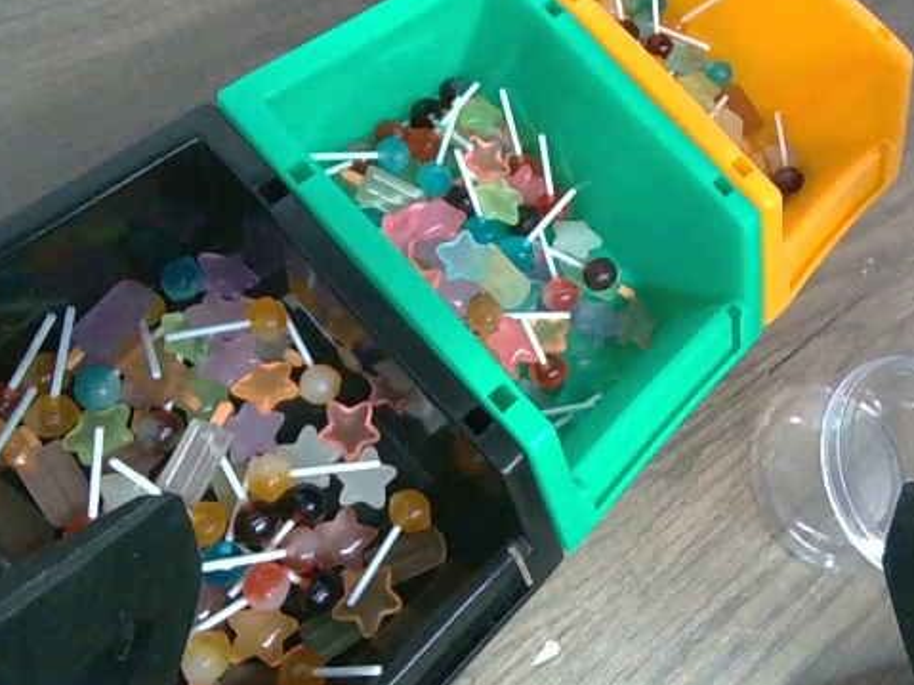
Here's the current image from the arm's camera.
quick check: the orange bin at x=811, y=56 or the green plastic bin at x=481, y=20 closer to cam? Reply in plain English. Measured from the camera, the closer of the orange bin at x=811, y=56 and the green plastic bin at x=481, y=20 is the green plastic bin.
